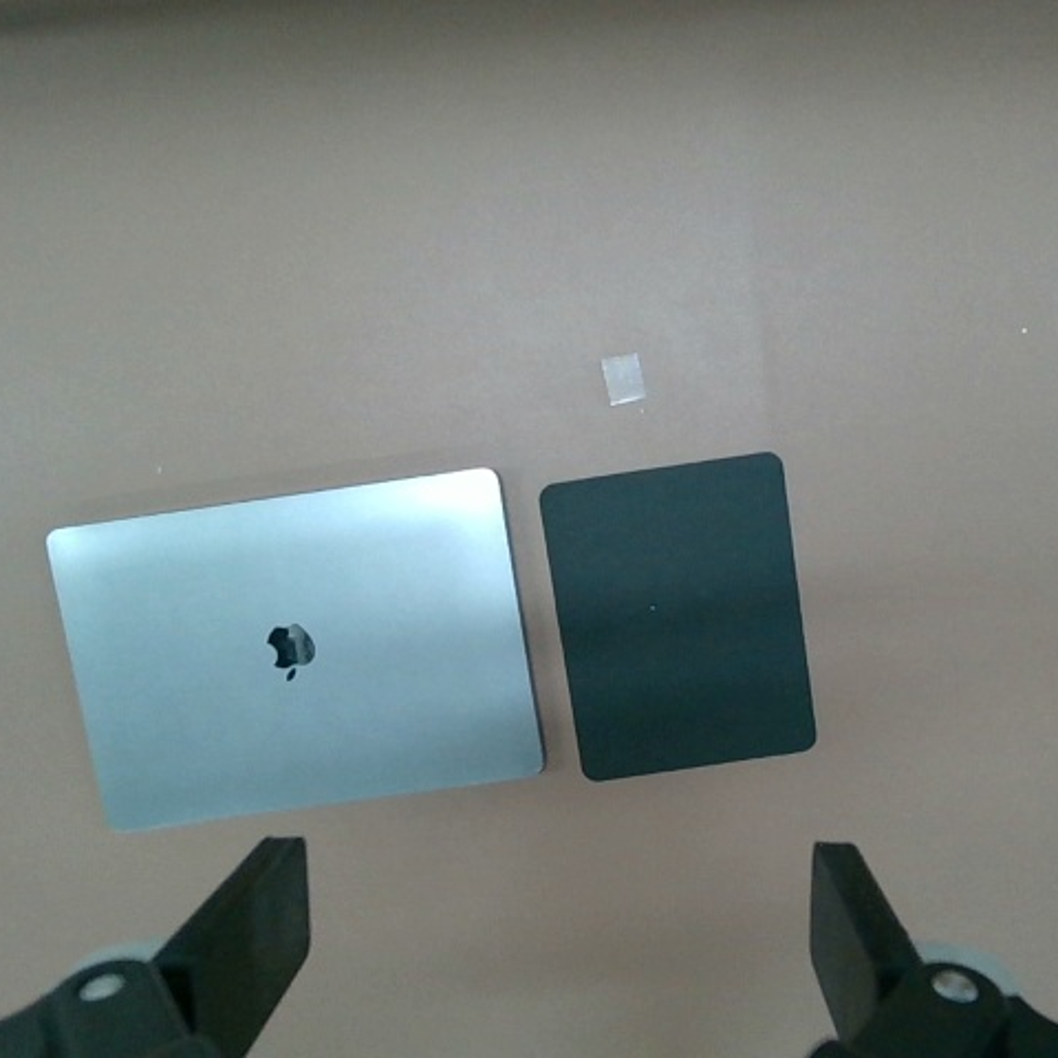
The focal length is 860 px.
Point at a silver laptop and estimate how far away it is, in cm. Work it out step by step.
Location: (316, 649)
Edge pixels: (76, 683), (521, 620)
Span in the image = √((521 − 76)² + (683 − 620)²) = 449 px
True span ≈ 30.6 cm
Depth = focal length × true span ÷ span in the image = 860 × 30.6 ÷ 449 = 58.6 cm
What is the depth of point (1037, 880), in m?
0.602
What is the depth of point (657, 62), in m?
0.542
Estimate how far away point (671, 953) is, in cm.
60.6
